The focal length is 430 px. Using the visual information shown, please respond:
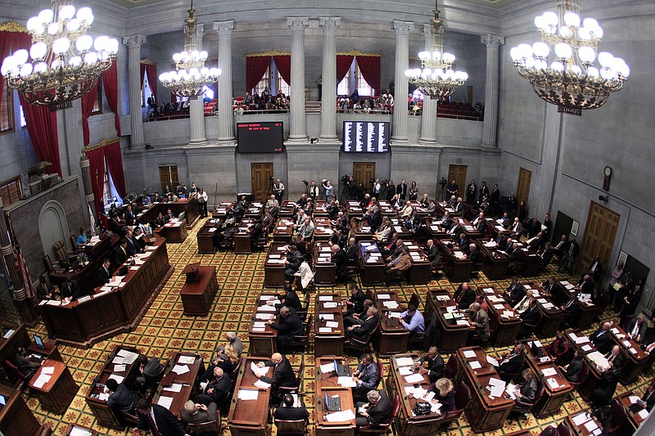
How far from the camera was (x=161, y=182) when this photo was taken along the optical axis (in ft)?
61.2

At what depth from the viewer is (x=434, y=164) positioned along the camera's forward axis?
18.3m

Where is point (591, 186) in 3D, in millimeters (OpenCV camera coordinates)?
(7555, -914, 12195)

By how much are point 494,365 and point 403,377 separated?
177 cm

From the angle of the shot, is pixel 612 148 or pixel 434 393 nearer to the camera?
pixel 434 393

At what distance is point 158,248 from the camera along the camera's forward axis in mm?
11570

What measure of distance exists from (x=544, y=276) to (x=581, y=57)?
771 cm

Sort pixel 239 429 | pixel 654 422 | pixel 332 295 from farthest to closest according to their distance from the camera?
pixel 332 295, pixel 239 429, pixel 654 422

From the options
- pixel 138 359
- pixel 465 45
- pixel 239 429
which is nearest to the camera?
pixel 239 429

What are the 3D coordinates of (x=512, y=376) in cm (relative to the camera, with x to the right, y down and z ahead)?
(329, 283, 761)

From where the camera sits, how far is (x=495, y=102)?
710 inches

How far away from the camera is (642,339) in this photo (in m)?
8.90

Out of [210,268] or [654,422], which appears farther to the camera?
[210,268]

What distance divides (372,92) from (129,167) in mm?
12178

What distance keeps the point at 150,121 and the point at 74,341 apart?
12053mm

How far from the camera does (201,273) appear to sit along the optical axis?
10.7 meters

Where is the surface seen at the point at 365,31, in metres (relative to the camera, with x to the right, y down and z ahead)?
(1.87, -9.18, 20.97)

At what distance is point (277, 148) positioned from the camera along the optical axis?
59.1ft

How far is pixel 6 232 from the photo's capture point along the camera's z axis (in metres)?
9.75

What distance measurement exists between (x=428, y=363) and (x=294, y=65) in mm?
13507

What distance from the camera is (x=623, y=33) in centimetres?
1066

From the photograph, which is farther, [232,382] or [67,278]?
[67,278]

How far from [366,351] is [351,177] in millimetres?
10904
